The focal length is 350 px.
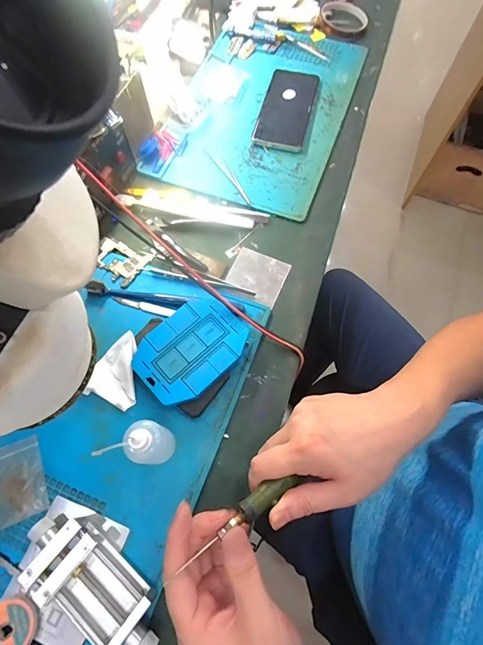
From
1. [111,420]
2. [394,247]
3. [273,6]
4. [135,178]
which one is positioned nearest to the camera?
[111,420]

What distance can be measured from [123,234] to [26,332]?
327mm

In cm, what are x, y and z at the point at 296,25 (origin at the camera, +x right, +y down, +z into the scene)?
(9.8, -52.6, 61.8)

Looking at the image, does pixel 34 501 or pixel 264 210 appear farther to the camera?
pixel 264 210

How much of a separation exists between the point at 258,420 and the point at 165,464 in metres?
0.104

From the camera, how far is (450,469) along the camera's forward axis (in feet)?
0.994

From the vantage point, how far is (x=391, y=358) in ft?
2.051

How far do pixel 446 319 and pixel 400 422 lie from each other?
4.168 ft

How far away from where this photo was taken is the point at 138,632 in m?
0.279

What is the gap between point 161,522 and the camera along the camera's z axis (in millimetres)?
326

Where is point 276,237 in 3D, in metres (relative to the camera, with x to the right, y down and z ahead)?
(0.045, -0.109, 0.449)

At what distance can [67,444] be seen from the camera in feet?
1.165

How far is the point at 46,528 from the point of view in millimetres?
307

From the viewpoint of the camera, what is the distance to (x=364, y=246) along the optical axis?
4.386ft

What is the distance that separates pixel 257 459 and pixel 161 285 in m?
0.238

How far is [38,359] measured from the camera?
0.512ft

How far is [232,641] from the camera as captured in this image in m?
0.223

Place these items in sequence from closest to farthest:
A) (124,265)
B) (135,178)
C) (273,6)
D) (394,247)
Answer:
(124,265), (135,178), (273,6), (394,247)

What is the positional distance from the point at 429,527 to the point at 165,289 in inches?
13.88

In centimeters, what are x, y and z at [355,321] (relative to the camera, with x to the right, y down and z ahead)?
(21.9, -0.2, 67.2)

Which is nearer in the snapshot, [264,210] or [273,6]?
[264,210]

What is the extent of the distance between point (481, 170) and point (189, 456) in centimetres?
137.1
